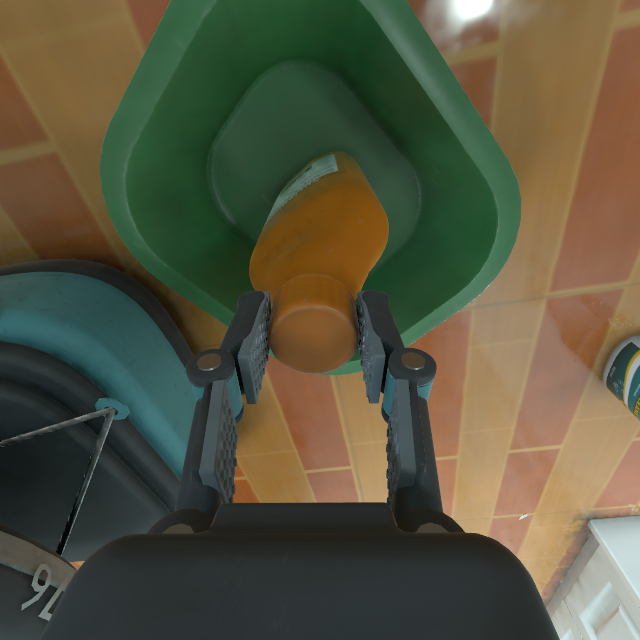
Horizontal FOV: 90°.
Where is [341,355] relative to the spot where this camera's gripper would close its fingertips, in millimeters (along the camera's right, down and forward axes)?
(12, 10, 1)

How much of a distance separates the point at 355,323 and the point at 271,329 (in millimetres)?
34

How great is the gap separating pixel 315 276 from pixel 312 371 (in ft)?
0.138

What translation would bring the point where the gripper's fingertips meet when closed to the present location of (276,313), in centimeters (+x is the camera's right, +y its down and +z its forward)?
(-1.5, -0.8, -0.8)

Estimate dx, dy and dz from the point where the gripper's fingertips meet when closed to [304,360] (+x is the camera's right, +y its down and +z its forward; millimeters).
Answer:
(-4, 13, 2)

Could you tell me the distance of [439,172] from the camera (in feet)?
0.946

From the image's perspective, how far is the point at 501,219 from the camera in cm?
25.0

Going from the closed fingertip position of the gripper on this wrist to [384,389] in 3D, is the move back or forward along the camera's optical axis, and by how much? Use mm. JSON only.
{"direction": "back", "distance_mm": 24}

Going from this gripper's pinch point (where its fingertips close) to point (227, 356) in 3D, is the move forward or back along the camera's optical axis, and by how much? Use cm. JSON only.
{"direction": "back", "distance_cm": 3.2}

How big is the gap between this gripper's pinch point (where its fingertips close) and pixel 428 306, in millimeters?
200

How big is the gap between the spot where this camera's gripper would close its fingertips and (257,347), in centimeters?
2.8

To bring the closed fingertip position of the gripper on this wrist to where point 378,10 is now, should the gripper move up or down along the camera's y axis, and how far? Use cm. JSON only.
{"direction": "up", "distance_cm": 18.2}

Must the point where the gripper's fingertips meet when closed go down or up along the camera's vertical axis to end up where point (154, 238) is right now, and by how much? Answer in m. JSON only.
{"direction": "up", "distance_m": 0.074}

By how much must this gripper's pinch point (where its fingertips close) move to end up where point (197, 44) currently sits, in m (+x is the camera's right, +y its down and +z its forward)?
(-0.072, -0.174, 0.060)

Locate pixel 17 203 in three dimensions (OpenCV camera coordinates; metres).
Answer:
(-0.332, -0.128, 0.350)

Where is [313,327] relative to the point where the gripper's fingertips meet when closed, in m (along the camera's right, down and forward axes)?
(0.000, -0.002, -0.008)

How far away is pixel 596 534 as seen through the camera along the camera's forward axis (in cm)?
74.1

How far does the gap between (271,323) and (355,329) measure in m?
0.034

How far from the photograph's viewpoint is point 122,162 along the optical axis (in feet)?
0.746

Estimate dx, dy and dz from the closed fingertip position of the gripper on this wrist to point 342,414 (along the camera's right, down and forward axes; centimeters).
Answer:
(4.1, 15.7, 41.2)
